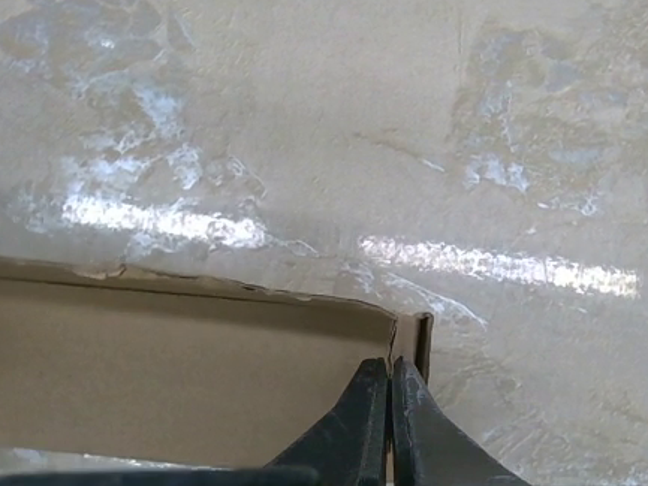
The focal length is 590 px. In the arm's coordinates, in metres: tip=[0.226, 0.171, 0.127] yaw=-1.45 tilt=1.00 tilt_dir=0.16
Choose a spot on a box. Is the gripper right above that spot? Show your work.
Box: pixel (132, 362)
Where the gripper would land: (407, 375)
Offset right in the picture ≈ -0.073 m
Offset up in the picture ≈ 0.003 m
Picture right, in the arm's axes = (cos(yaw), sin(yaw)) = (cos(-1.45), sin(-1.45)) = (0.121, -0.993)
Picture up, in the arm's axes = (-sin(yaw), cos(yaw)) = (0.993, 0.121)
Move = offset right * picture right + offset up * picture up = -0.073 * (0.121, -0.993) + 0.003 * (0.993, 0.121) = (-0.006, 0.073) m
Goal = tip + move = (0.226, 0.171) + (-0.006, 0.073) = (0.220, 0.244) m
Length of the move = sqrt((-0.006)^2 + 0.073^2) = 0.073 m
Lined up (within 0.02 m)? 0.073 >= 0.02, so no
